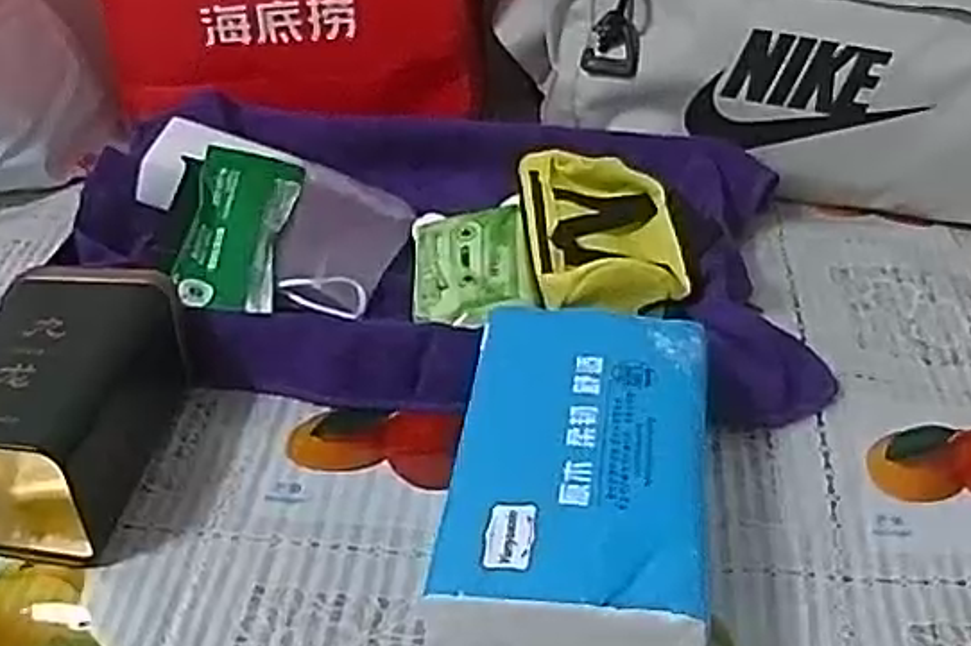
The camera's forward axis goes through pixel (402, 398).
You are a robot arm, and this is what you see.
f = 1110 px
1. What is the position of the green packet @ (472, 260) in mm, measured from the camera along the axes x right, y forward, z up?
(19, 508, 72)
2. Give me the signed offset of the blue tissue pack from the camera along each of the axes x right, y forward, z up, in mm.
(44, 343, -38)
